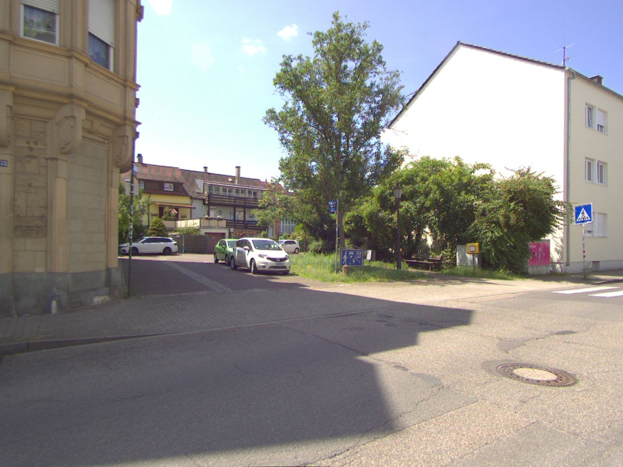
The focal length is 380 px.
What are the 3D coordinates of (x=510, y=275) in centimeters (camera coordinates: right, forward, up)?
(838, 1664, -171)

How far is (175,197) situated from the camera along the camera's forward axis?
43.7m

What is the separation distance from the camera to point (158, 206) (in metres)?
42.4

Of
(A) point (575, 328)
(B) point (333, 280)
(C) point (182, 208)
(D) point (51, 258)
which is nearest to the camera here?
(A) point (575, 328)

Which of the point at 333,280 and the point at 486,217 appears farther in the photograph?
the point at 486,217

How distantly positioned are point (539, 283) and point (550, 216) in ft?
23.5

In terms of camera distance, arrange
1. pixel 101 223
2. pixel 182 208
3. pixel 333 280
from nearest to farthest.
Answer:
pixel 101 223, pixel 333 280, pixel 182 208

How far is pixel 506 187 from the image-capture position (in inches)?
690

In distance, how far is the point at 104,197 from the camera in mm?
8655

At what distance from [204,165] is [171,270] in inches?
1472

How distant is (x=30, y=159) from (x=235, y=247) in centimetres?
1111

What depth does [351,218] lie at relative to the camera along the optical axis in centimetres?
2516

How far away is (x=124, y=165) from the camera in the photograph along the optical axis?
9696 millimetres

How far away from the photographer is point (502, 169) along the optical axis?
21.8m

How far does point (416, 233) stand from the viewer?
22723 millimetres

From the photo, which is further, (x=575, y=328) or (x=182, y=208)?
(x=182, y=208)

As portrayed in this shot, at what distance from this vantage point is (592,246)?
21659 mm

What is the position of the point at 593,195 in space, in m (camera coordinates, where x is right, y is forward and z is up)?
(15.40, 21.78, 2.01)

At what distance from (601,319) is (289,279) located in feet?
28.7

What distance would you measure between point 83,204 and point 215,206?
39.9 m

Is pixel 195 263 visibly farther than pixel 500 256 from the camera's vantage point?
Yes

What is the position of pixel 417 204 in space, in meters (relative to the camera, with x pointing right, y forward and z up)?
(5.72, 21.04, 1.49)

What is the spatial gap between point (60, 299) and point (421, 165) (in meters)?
19.7
